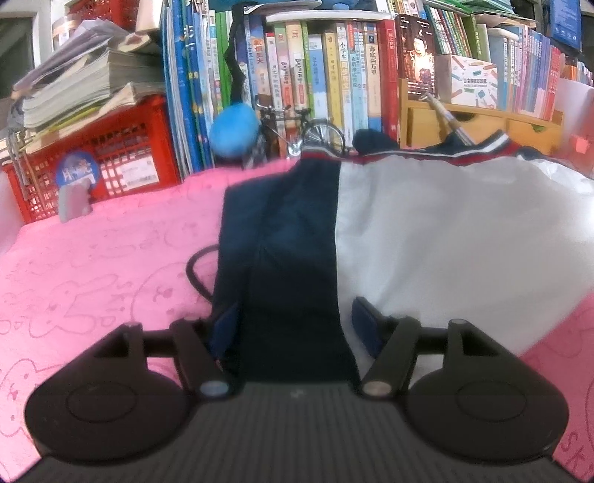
The distance separating the surface at (490, 90) and the surface at (304, 40) is roughly 36 cm.
From the viewpoint of this photo, the surface at (81, 181) is 35 cm away.
In camera coordinates, the surface at (482, 123) has a depth of 41 cm.
